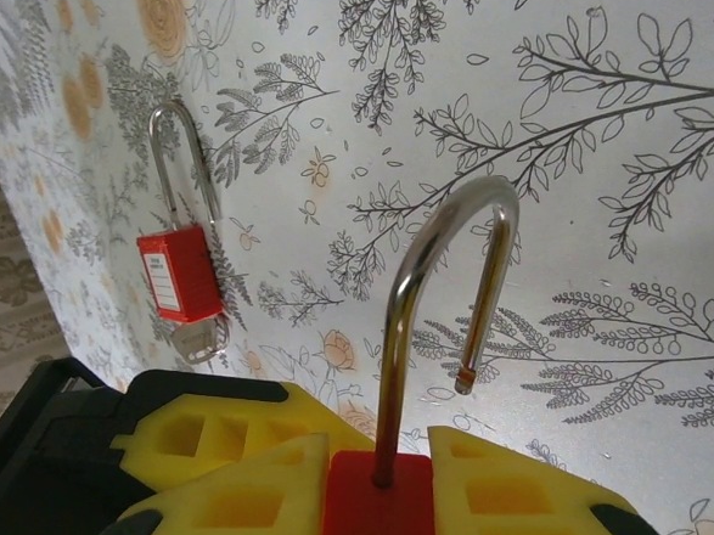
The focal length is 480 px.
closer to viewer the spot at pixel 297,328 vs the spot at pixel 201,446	The spot at pixel 201,446.
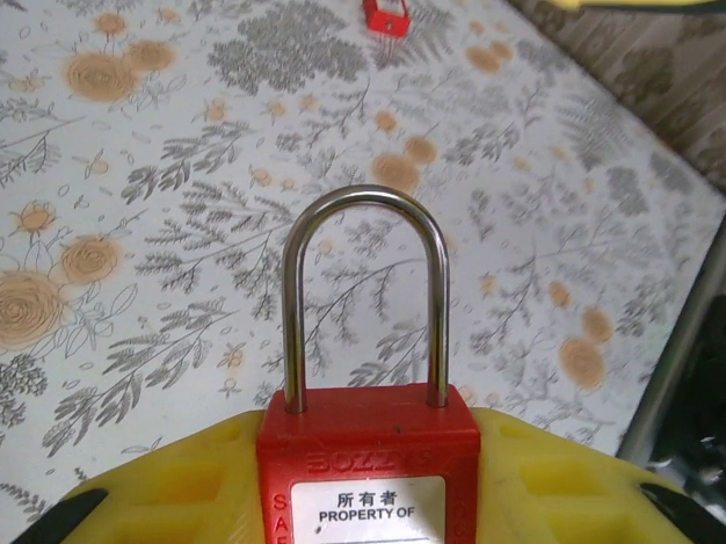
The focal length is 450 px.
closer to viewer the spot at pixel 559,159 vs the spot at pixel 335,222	The spot at pixel 335,222.
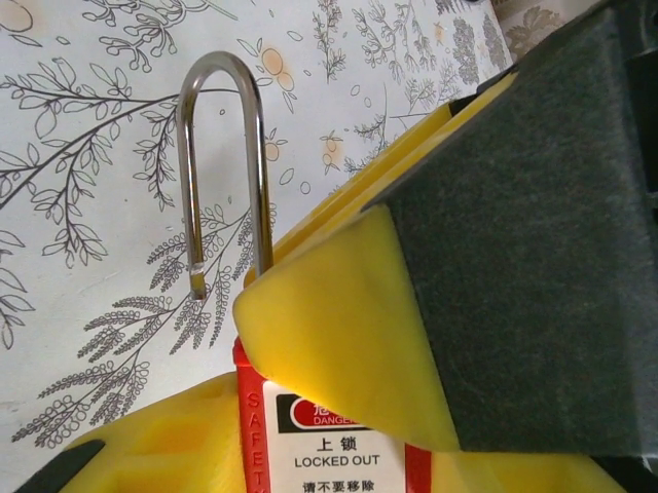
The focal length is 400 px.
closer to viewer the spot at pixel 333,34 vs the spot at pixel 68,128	The spot at pixel 68,128.
